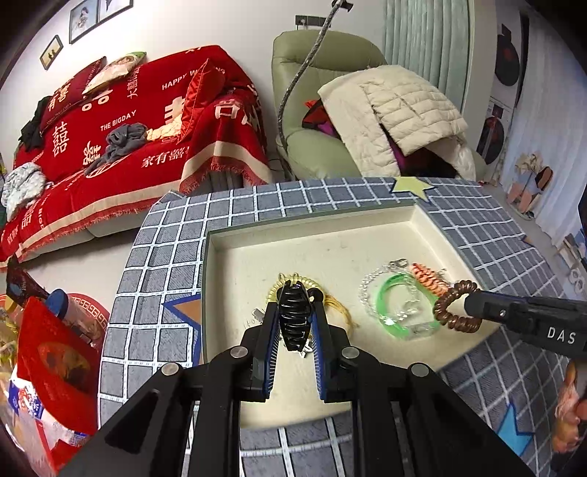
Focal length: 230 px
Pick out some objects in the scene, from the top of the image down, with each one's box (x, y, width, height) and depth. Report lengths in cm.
1. green leather armchair: [272, 30, 114, 149], 62.3 cm
2. cream puffer jacket: [318, 65, 157, 115], 49.2 cm
3. gray cloth: [85, 123, 62, 52], 83.7 cm
4. white shallow tray: [203, 205, 294, 223], 27.3 cm
5. clear beaded bracelet: [359, 259, 62, 66], 21.4 cm
6. yellow coiled hair tie: [267, 273, 92, 65], 21.9 cm
7. green bracelet: [375, 274, 65, 65], 18.6 cm

